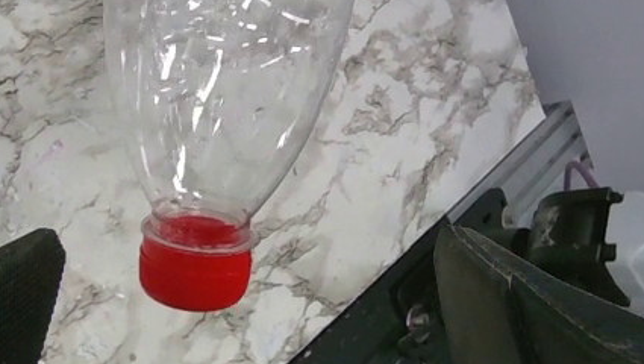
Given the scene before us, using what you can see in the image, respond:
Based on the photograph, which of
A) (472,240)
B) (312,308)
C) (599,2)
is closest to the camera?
(472,240)

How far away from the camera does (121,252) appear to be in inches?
14.37

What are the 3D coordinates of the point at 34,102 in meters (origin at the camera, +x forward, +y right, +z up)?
(0.336, -0.153, 0.042)

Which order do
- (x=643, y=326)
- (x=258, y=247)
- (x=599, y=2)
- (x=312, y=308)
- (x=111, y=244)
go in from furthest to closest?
(x=599, y=2), (x=312, y=308), (x=258, y=247), (x=111, y=244), (x=643, y=326)

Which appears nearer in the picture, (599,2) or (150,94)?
(150,94)

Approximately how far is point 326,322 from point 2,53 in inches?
11.02

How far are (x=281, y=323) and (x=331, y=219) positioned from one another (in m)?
0.089

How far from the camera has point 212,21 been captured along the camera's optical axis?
0.467 feet

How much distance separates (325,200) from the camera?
0.488m

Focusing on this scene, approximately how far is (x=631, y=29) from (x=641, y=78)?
5.6 centimetres

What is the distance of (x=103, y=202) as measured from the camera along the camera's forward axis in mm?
360

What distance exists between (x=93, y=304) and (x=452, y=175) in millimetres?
369

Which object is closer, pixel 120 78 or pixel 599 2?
pixel 120 78

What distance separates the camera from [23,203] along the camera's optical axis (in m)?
0.327

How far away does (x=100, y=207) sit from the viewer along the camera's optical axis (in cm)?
35.9

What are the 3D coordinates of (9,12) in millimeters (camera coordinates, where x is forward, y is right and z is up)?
(331, -165, 89)

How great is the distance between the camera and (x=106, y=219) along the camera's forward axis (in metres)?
0.360

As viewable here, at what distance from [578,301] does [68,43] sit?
324 mm

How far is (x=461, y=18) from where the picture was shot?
0.663m

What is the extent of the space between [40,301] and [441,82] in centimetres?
53.0

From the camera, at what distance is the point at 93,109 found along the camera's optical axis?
0.360m

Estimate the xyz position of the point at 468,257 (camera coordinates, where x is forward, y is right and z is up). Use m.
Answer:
(0.130, 0.028, -0.014)

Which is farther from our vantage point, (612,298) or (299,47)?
(612,298)
